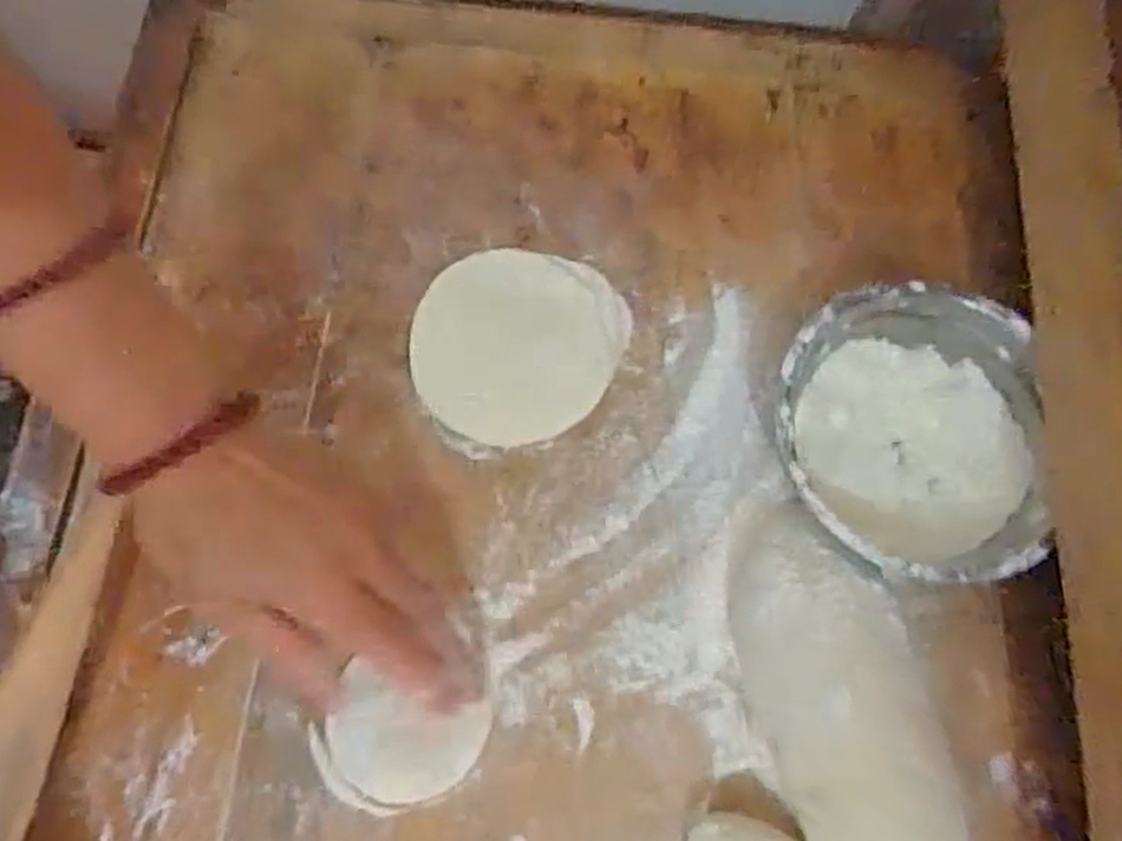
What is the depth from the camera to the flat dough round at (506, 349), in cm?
47.4
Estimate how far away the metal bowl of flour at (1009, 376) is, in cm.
44.1
